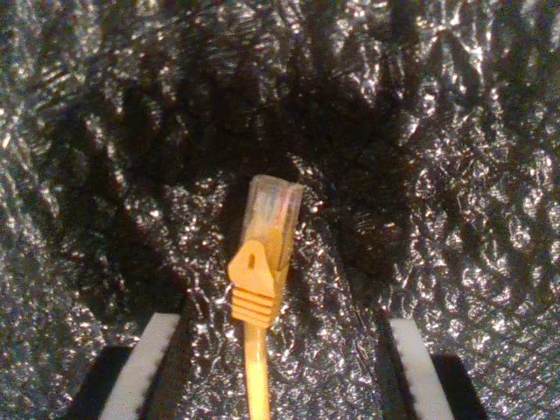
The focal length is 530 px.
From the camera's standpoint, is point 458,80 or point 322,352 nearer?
point 458,80

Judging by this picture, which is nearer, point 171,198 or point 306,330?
point 171,198

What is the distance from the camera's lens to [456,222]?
140 millimetres

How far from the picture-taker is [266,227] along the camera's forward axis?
12.5 centimetres

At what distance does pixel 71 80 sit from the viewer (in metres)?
0.11

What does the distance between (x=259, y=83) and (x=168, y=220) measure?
4.0 centimetres

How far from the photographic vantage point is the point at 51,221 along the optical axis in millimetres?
123

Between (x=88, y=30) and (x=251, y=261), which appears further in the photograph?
(x=251, y=261)

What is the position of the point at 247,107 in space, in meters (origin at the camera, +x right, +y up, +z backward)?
(-0.009, 0.022, -0.116)

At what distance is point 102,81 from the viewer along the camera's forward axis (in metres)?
0.11

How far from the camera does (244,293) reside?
130 mm

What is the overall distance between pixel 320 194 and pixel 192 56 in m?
0.04

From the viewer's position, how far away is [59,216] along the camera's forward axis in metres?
0.12

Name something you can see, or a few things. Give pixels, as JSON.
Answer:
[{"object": "cable", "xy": [260, 289]}]

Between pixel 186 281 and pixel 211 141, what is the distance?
3.9 cm

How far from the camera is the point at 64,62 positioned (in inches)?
4.18

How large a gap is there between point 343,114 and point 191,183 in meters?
0.04

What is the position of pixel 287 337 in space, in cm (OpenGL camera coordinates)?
(0.0, -3.7, -15.3)
